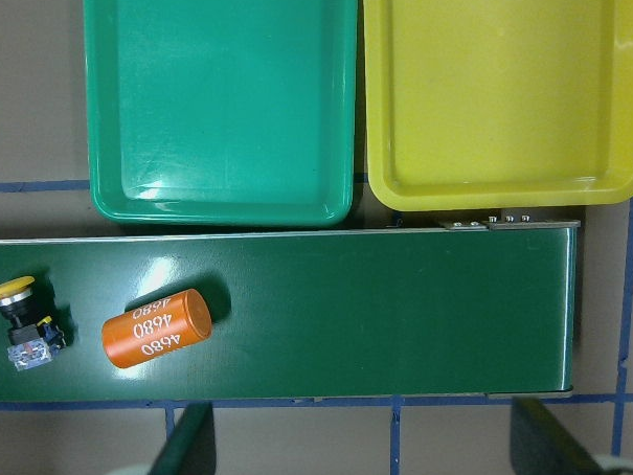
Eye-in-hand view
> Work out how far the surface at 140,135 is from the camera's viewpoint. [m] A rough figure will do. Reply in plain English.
The surface at 140,135 sits about 0.48 meters away.
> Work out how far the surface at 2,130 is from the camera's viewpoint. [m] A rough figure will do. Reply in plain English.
The surface at 2,130 sits about 0.49 meters away.
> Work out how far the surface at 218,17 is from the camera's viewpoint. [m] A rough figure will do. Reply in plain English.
The surface at 218,17 sits about 0.47 meters away.
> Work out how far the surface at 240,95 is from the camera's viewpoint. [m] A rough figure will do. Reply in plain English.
The surface at 240,95 sits about 0.48 meters away.
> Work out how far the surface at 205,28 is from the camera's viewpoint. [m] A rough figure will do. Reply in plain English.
The surface at 205,28 sits about 0.47 meters away.
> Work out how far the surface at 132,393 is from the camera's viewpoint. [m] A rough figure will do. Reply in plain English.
The surface at 132,393 sits about 0.46 meters away.
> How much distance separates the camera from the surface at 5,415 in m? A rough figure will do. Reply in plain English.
0.54 meters from the camera.
